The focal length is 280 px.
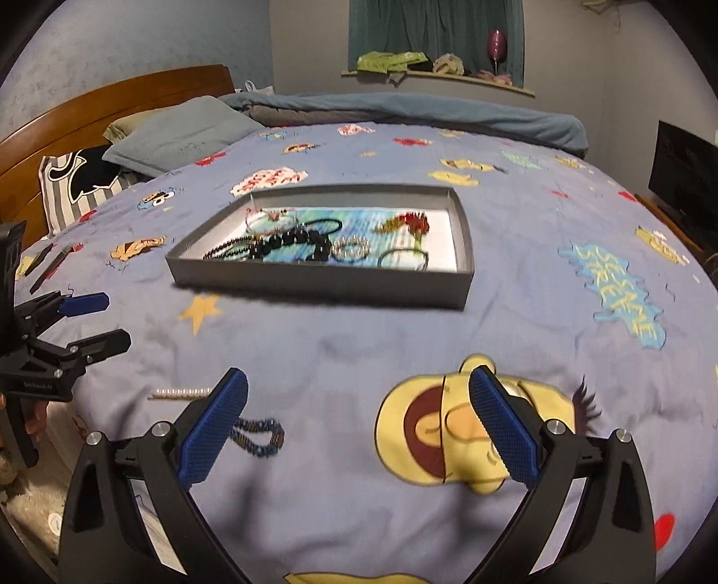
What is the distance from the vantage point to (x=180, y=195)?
0.508 meters

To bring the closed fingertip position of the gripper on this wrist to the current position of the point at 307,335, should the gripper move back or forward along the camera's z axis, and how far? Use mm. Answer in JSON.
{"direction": "forward", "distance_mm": 66}

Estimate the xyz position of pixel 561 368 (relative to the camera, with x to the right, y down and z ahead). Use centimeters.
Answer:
(13.8, 4.9, 14.2)

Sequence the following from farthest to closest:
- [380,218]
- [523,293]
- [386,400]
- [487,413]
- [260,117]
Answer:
[260,117]
[380,218]
[523,293]
[386,400]
[487,413]

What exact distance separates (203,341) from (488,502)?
0.760 feet

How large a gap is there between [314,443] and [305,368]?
0.051 metres

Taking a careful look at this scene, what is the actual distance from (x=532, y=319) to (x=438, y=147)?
0.669 meters

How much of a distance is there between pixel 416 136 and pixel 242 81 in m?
1.694

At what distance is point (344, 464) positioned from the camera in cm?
13.3

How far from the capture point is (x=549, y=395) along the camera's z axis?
0.136 metres

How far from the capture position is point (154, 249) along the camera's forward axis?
12.80 inches

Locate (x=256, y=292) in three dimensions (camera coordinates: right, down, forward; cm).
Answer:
(-8.7, -0.2, 23.3)

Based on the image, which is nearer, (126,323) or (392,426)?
(392,426)

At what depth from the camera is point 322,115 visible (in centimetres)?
106.8

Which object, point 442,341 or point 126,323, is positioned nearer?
point 442,341

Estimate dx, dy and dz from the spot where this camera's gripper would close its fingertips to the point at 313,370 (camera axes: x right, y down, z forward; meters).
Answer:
(-0.028, 0.013, 0.046)

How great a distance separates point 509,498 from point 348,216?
330mm

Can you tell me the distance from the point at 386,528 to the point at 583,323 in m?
0.215

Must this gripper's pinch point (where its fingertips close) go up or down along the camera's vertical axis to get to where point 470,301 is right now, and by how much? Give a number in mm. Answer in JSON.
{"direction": "up", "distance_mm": 32}

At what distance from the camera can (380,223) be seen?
31.7 centimetres

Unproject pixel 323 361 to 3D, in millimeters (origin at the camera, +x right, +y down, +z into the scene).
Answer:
(-21, 44, 178)

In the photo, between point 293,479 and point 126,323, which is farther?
point 126,323

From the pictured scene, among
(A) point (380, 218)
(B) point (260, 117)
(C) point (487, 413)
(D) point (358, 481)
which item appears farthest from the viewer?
(B) point (260, 117)

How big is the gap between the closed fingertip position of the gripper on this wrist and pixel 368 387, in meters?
0.038

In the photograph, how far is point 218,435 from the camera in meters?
0.075

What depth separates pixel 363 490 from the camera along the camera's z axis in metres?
0.121

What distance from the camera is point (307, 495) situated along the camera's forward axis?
0.121 metres
